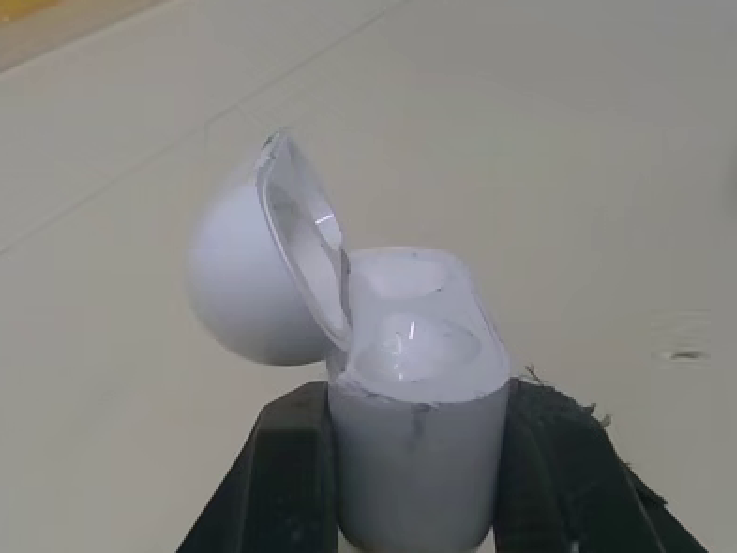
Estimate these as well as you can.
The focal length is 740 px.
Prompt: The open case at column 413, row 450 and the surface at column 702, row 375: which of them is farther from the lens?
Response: I'd go with the surface at column 702, row 375.

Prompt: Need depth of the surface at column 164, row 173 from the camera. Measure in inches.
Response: 11.6 in from the camera.

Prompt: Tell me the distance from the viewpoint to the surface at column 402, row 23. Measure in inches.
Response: Somewhere near 16.5 in.

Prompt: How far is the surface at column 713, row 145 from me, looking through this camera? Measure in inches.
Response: I'd estimate 11.4 in.

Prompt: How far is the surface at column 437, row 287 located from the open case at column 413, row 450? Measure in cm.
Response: roughly 2.5 cm

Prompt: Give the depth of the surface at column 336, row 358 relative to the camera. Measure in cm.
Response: It's 8.1 cm away.

